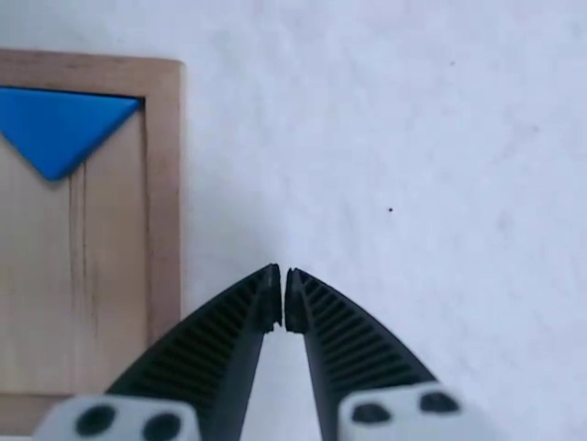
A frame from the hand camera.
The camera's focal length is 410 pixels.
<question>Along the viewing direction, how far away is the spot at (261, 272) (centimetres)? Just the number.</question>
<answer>12.0</answer>
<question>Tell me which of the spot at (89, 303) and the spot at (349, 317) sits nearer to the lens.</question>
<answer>spot at (349, 317)</answer>
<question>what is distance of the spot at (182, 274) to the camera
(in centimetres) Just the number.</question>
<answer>13.5</answer>
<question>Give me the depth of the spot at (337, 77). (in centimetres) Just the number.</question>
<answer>12.6</answer>
